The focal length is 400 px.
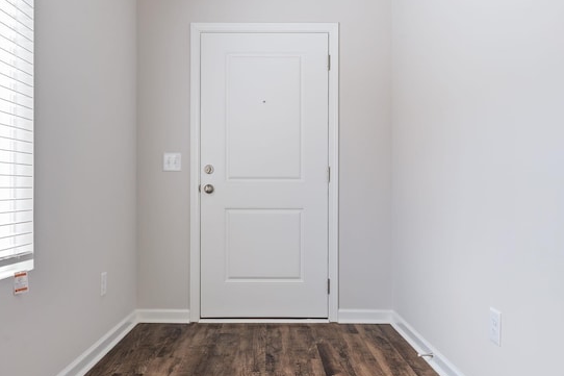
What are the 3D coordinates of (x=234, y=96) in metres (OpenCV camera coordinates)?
(-0.33, -0.62, 2.73)

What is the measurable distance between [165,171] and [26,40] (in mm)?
1285

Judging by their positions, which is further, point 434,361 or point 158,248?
point 158,248

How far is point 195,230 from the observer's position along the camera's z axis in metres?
2.70

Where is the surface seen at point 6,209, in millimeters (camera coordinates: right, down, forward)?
(-1031, 82, 1456)

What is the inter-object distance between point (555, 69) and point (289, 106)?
1.66 metres

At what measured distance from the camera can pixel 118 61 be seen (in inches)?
93.4

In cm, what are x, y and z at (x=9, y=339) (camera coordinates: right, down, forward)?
(-98, 54, 139)

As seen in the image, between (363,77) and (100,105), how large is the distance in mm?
1696

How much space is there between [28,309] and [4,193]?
458mm

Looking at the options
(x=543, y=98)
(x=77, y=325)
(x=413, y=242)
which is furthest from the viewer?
(x=413, y=242)

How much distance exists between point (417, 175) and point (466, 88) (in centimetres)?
66

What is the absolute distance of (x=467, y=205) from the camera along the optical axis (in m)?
1.79

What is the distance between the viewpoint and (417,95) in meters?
2.35

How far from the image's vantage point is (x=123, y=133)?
2458mm

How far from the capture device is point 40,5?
1.60 meters

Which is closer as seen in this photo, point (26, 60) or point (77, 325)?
point (26, 60)

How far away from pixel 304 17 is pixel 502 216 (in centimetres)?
188

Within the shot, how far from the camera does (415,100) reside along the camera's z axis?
2379 mm

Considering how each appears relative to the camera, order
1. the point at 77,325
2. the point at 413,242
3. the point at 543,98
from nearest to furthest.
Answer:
the point at 543,98 < the point at 77,325 < the point at 413,242

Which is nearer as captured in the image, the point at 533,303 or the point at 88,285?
the point at 533,303

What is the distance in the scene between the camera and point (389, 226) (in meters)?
2.78

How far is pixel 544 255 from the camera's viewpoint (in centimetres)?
132
